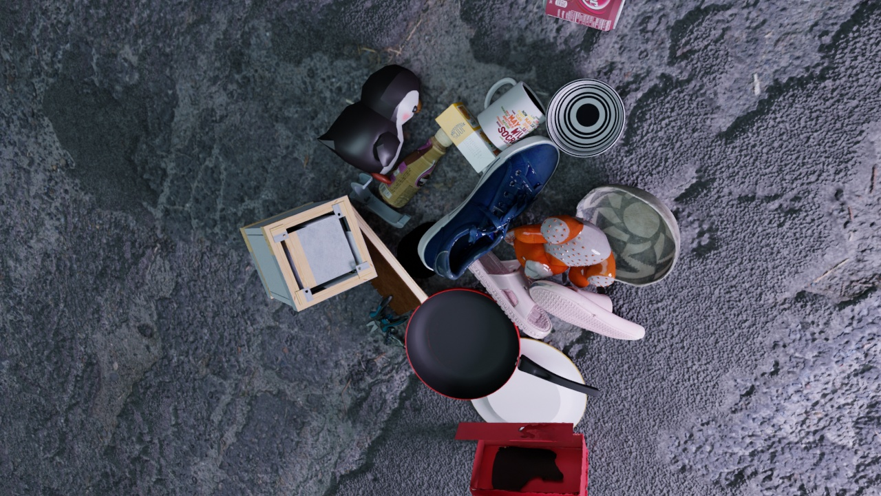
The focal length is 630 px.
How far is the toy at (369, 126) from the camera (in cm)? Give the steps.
Opposite edges: (418, 77), (348, 163)
True size across the view ≈ 18.8 cm
Apparent size = sqrt((418 - 348)^2 + (163 - 77)^2) = 111 px
Distance = focal length * true size / apparent size = 630 * 18.8 / 111 = 106.7 cm
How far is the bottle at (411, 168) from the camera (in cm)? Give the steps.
Opposite edges: (447, 135), (385, 202)
True size across the view ≈ 16.1 cm
Apparent size = sqrt((447 - 385)^2 + (202 - 135)^2) = 91 px
Distance = focal length * true size / apparent size = 630 * 16.1 / 91 = 111.5 cm
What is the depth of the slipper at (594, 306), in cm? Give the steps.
Opposite edges: (529, 291), (645, 330)
True size across the view ≈ 20.6 cm
Apparent size = sqrt((645 - 529)^2 + (330 - 291)^2) = 122 px
Distance = focal length * true size / apparent size = 630 * 20.6 / 122 = 106.4 cm
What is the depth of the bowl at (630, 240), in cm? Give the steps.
Opposite edges: (601, 186), (659, 281)
True size across the view ≈ 17.9 cm
Apparent size = sqrt((659 - 601)^2 + (281 - 186)^2) = 111 px
Distance = focal length * true size / apparent size = 630 * 17.9 / 111 = 101.6 cm
